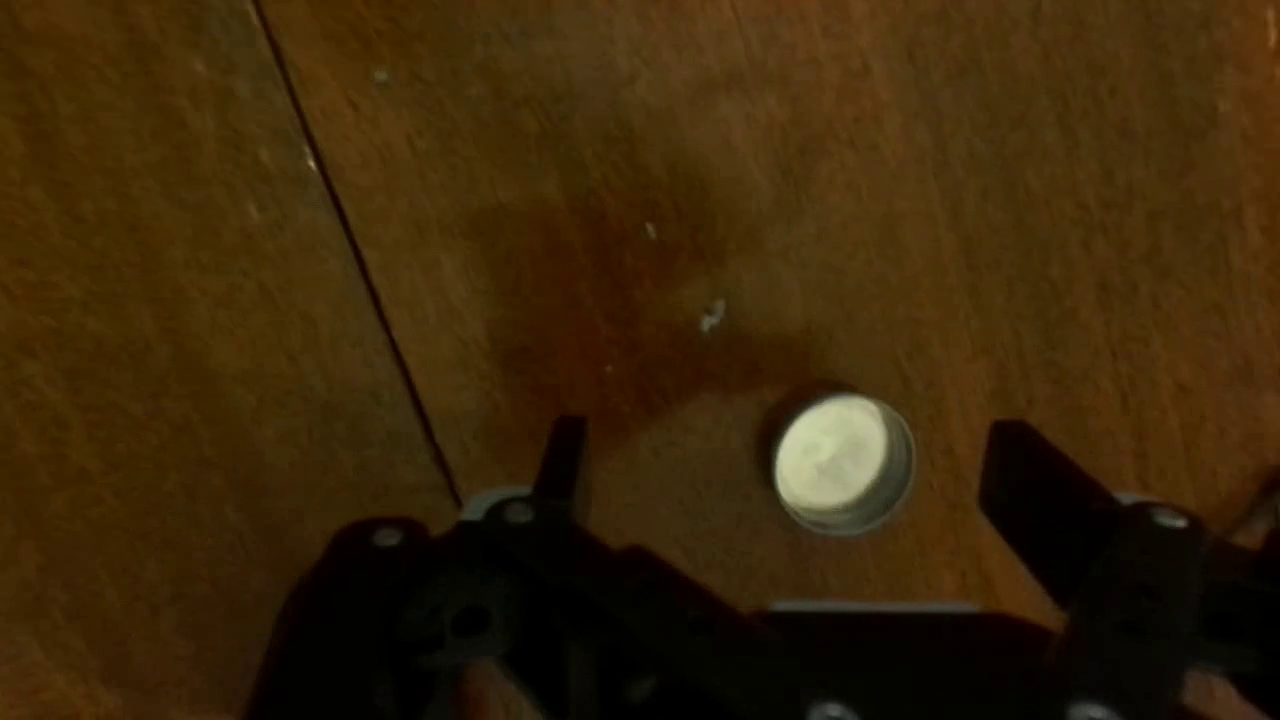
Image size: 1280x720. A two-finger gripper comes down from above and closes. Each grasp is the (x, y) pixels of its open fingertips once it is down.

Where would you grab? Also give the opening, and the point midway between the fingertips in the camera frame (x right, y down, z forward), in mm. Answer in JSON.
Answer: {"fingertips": [[768, 541], [909, 376]], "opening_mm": 67, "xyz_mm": [59, 30, 226]}

